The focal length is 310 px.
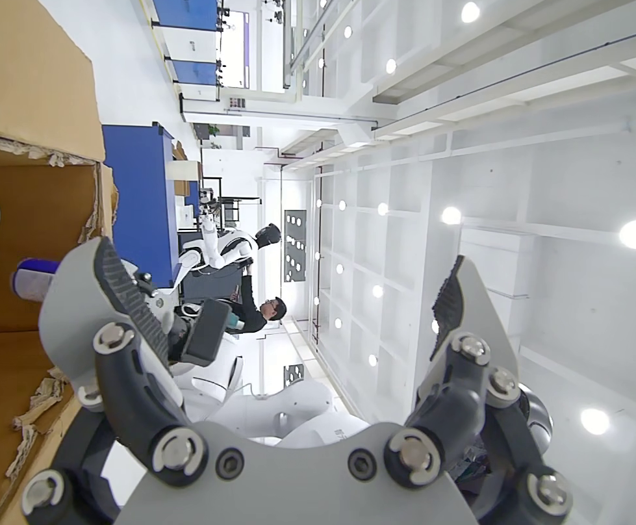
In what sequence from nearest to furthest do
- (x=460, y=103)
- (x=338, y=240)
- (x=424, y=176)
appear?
(x=460, y=103)
(x=424, y=176)
(x=338, y=240)

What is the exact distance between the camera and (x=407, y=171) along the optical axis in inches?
319.57

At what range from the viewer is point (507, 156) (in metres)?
6.134

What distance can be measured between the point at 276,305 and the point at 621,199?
5.379m

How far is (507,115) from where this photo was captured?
569.8 centimetres

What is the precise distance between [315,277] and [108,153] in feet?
32.224

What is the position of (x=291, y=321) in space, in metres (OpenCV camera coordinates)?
(-0.910, 1.999, 10.691)

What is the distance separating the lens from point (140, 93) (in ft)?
11.569

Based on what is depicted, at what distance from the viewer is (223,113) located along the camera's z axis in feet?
21.957

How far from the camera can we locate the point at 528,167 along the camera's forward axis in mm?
5817

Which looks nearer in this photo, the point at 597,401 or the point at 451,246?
the point at 597,401

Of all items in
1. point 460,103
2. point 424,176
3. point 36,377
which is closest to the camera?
point 36,377

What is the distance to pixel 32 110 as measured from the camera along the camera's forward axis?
0.699ft

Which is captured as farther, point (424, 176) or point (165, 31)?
point (424, 176)

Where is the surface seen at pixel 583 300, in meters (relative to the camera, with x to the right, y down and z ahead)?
(4.390, 0.629, 5.259)

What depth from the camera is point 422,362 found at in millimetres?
8101

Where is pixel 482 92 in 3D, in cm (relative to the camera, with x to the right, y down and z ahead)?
(279.5, -288.0, 521.9)

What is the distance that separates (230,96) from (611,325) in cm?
817.9

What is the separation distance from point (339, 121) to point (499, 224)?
438.8cm

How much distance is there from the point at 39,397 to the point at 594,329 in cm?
680.7

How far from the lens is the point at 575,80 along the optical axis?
14.121 ft

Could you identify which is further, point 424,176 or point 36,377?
point 424,176

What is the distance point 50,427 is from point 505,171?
24.237 ft
